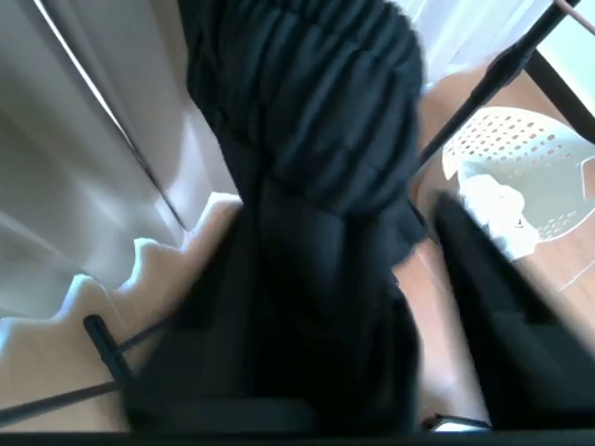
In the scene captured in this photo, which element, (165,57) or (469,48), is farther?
(469,48)

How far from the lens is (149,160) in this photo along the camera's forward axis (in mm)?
769

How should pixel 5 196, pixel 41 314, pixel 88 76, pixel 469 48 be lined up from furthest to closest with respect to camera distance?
pixel 469 48
pixel 41 314
pixel 5 196
pixel 88 76

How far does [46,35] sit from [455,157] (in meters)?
0.91

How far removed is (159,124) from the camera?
0.74 m

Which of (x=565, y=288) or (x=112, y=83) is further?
(x=565, y=288)

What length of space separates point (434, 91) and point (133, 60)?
1.22 meters

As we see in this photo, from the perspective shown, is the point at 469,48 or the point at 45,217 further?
the point at 469,48

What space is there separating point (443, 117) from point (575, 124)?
0.52 m

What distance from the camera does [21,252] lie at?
82.8cm

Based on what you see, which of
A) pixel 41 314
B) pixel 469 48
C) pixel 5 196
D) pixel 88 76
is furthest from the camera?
pixel 469 48

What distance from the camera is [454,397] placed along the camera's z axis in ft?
3.76

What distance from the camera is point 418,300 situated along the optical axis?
4.037ft

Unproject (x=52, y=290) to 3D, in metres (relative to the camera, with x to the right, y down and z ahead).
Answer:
(-0.628, 0.174, 1.068)

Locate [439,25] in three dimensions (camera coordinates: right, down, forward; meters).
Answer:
(0.362, -0.505, 1.012)

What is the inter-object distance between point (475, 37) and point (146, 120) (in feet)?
3.71

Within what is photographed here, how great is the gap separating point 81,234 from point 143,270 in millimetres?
334

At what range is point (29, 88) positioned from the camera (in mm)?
520

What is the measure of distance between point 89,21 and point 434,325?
1128 mm

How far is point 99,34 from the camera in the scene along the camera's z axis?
0.51 metres

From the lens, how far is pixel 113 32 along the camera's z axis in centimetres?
52.7

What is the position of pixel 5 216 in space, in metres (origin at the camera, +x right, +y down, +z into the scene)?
(-0.489, -0.012, 0.701)

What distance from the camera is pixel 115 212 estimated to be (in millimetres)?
965
